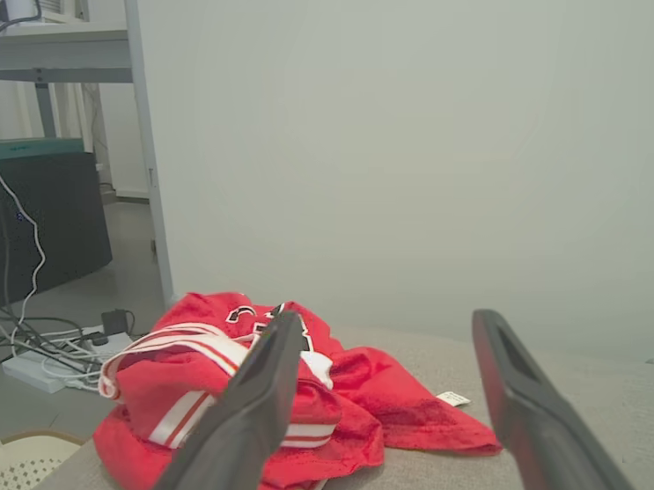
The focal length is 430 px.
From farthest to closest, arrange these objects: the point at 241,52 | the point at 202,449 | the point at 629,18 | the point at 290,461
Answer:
the point at 241,52
the point at 629,18
the point at 290,461
the point at 202,449

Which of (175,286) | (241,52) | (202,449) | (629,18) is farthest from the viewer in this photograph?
(175,286)

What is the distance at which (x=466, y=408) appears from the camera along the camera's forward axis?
0.341 meters

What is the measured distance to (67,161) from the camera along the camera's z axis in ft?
5.723

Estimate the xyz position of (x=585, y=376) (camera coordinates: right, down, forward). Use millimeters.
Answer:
(260, 132, 389)

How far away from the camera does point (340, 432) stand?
28.5cm

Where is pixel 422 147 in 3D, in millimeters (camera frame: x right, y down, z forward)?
(159, -162, 721)

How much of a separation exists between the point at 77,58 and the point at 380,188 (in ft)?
2.061

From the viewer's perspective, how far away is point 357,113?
745 mm

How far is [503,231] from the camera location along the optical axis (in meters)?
0.704

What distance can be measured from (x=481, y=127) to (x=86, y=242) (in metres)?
1.766

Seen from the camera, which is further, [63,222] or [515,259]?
[63,222]

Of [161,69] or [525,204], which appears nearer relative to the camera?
[525,204]

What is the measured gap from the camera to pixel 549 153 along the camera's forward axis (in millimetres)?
653

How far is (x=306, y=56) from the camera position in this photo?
750 mm

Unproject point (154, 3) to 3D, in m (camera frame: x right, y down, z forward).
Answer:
(-0.287, -0.409, 0.819)

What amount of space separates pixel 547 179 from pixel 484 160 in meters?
0.106

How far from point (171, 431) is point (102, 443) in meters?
0.060

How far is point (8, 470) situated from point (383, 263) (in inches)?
26.95

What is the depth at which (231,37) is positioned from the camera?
78.7cm

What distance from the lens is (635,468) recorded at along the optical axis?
259mm

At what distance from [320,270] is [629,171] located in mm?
554

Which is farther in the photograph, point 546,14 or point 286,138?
point 286,138
